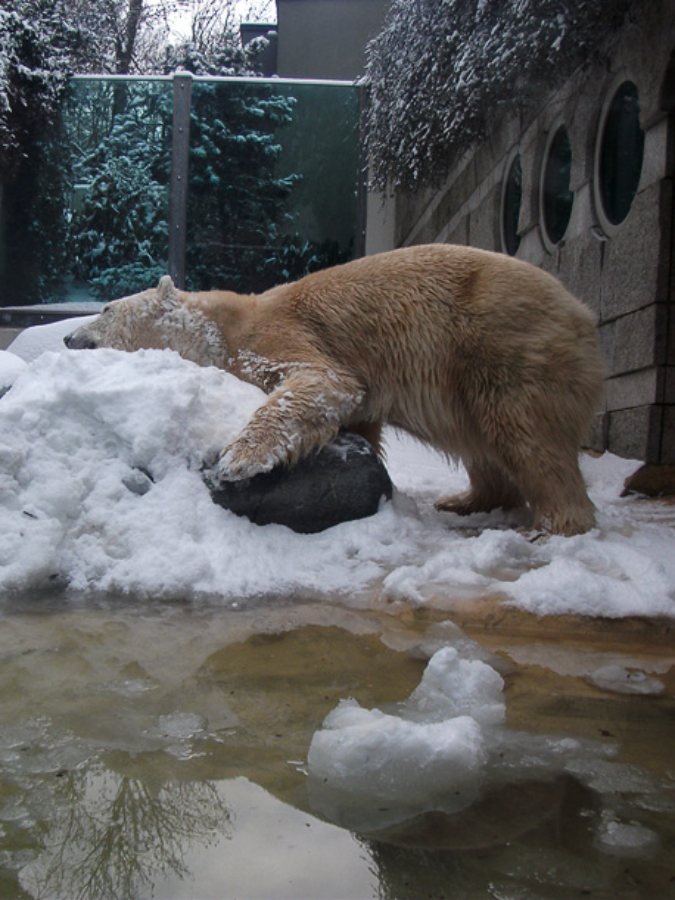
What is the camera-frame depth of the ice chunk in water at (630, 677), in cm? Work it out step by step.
Opposite edges: (590, 672), (664, 688)
True size parallel to the image plane ≈ 18.5 cm
Size in the image = √((664 - 590)² + (688 - 672)²) = 76 px
Focal length ≈ 800 px
Distance = focal length × true size / size in the image = 800 × 18.5 / 76 = 194.7 cm
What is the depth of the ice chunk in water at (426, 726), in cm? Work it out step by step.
Opposite edges: (310, 779), (502, 677)
True size parallel to the image plane ≈ 38.2 cm
Size in the image = √((502 - 310)² + (779 - 677)²) = 217 px
Distance = focal length × true size / size in the image = 800 × 38.2 / 217 = 140.8 cm
